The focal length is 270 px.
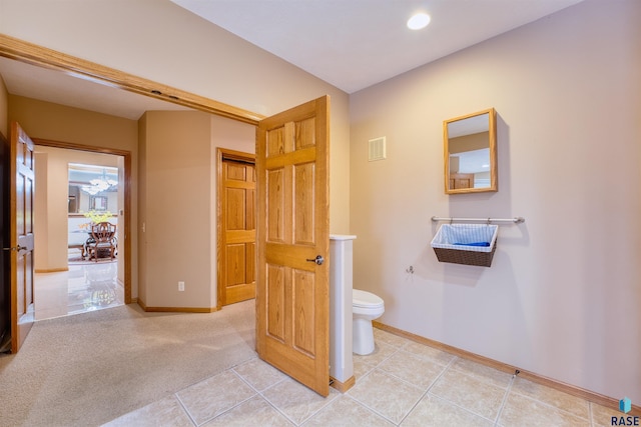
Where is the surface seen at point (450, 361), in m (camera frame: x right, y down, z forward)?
(1.07, 1.22, 2.27)

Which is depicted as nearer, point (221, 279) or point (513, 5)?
point (513, 5)

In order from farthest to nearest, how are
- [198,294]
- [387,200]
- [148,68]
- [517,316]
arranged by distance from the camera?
[198,294] → [387,200] → [517,316] → [148,68]

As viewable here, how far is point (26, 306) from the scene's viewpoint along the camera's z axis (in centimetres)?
280

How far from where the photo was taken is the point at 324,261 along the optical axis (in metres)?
1.78

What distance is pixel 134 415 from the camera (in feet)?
5.42

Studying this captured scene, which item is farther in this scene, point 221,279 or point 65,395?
point 221,279

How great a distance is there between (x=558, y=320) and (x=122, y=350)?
3.50 m

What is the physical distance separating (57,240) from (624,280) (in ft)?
27.3

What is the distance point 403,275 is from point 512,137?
1487 millimetres

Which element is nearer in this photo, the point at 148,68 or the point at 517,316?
the point at 148,68

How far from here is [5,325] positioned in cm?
273

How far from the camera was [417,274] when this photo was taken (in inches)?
103

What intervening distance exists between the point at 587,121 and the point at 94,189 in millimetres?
11030

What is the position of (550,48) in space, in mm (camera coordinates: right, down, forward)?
(1613, -1159, 1928)

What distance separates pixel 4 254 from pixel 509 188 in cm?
475

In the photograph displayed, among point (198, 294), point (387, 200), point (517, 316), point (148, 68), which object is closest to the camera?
point (148, 68)

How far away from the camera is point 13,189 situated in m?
2.35

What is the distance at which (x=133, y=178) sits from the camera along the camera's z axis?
3.79 meters

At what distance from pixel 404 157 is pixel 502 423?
2.09m

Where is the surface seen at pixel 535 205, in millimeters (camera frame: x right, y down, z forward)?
(1552, -58, 1985)

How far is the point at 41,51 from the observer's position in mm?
1357

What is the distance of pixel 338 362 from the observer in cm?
193
